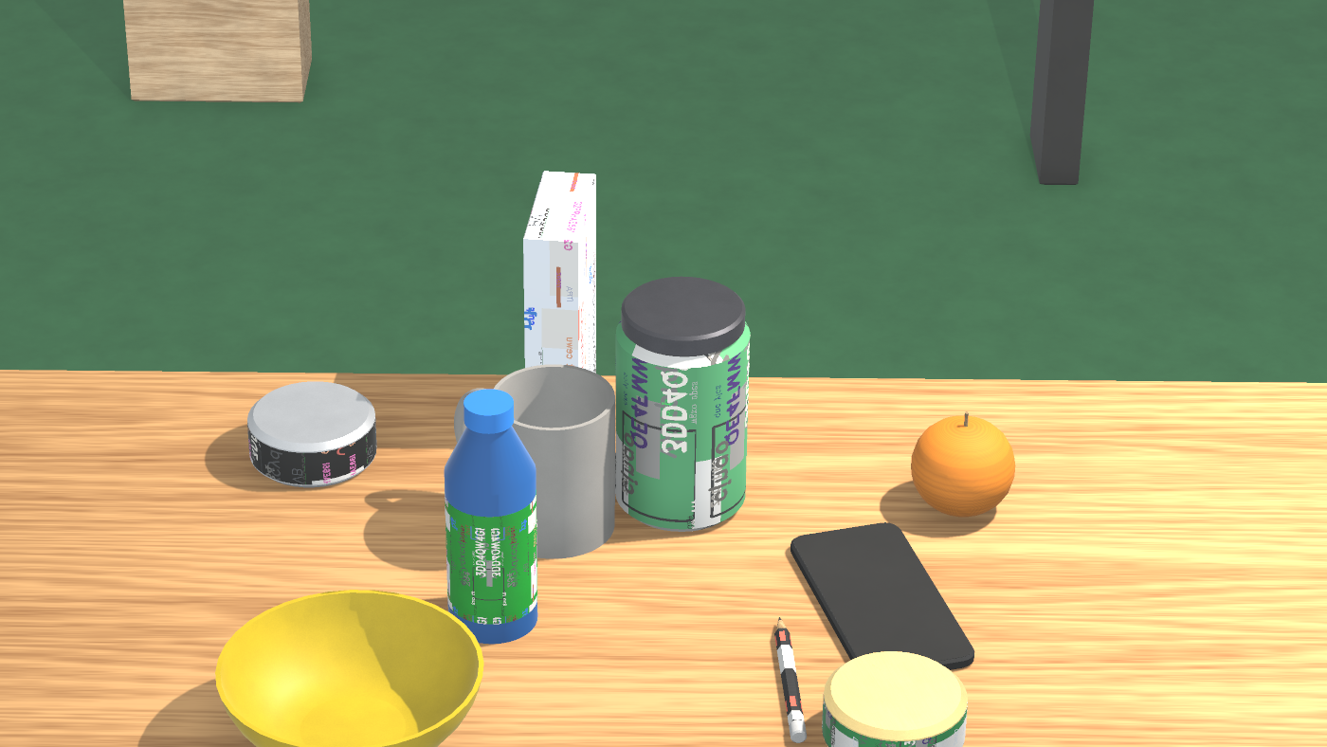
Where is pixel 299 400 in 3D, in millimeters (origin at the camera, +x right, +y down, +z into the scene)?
(-244, 18, 2218)

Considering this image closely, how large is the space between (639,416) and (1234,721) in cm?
42.0

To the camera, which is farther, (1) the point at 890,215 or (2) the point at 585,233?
(1) the point at 890,215

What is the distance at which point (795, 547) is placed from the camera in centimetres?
212.5

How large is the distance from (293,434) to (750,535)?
1.013 feet

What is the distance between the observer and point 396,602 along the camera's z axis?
2.006m

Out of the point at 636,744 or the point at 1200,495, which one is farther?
the point at 1200,495

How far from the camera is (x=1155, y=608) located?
2.086m

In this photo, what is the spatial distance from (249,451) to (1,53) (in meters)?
2.766

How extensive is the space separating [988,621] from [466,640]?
335 mm

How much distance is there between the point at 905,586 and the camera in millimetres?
2089

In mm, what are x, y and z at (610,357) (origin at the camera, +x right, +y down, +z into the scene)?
(-66, -20, 4131)

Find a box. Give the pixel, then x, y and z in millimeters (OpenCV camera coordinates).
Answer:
[561,272], at (-67, -66, 2162)

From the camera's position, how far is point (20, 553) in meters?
2.124

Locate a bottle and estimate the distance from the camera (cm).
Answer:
[491,523], 199.9 cm

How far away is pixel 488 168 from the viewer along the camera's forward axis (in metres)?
4.552

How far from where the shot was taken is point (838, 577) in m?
2.096

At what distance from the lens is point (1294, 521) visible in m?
2.170

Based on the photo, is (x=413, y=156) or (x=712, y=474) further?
(x=413, y=156)
